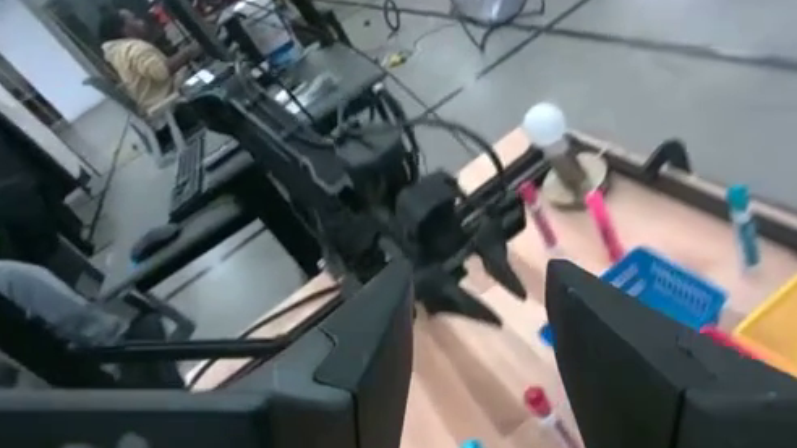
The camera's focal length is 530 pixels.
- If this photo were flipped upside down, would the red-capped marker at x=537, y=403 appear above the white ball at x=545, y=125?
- yes
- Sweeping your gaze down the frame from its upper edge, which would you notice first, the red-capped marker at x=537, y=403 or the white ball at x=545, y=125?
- the white ball
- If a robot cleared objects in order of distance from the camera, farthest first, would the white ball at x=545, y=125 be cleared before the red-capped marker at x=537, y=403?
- yes
